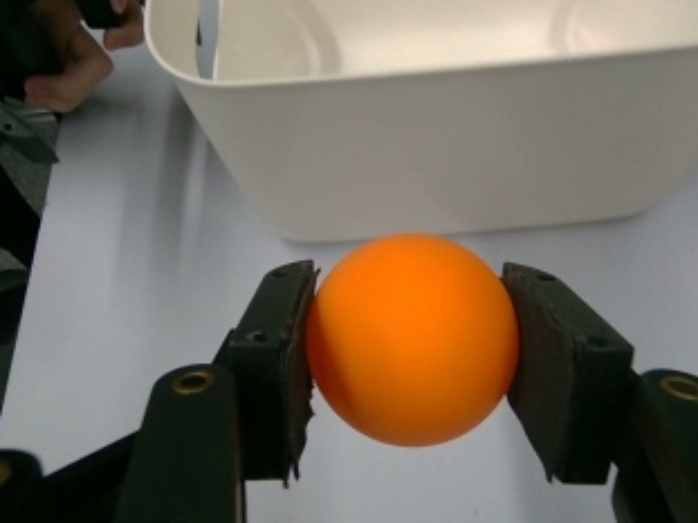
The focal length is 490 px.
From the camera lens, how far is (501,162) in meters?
0.216

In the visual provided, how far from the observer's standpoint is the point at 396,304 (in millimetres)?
70

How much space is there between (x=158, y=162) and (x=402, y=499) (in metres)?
0.265

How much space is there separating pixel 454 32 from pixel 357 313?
33.9cm

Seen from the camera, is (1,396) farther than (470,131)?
Yes

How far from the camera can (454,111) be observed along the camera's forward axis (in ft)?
0.594

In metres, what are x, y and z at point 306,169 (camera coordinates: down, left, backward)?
(-0.041, 0.019, -0.217)

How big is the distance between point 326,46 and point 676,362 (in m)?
0.302

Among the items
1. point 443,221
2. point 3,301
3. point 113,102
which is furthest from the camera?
point 3,301

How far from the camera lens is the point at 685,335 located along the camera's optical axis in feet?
0.857

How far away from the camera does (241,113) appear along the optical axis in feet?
0.590

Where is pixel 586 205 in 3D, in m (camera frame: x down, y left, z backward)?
(-0.030, -0.129, -0.261)

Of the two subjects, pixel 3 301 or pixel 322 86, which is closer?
pixel 322 86

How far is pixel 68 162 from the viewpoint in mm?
348

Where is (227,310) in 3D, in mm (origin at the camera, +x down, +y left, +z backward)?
(29, 72, -292)

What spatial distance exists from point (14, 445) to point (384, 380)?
293 millimetres

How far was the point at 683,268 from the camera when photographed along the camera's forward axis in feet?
0.906

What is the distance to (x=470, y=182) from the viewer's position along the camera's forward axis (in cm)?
23.2

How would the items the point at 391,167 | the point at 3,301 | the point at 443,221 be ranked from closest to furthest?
1. the point at 391,167
2. the point at 443,221
3. the point at 3,301

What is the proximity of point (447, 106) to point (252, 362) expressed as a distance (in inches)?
5.63

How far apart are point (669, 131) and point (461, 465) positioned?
0.181 meters

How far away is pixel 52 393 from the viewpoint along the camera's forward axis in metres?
0.283

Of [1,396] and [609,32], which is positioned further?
[1,396]
